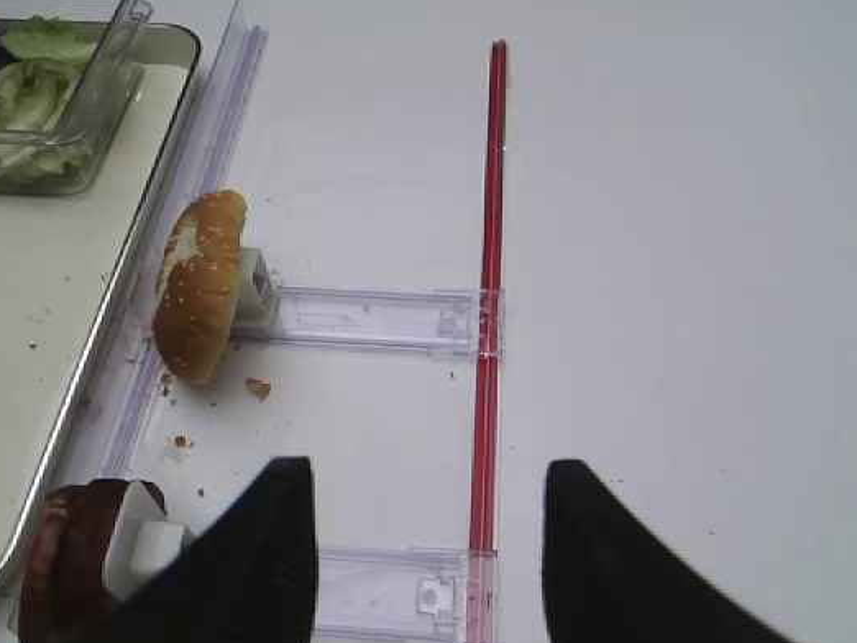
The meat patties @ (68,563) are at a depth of 28.2cm.
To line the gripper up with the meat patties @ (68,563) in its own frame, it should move 12.5cm left and 11.5cm down.
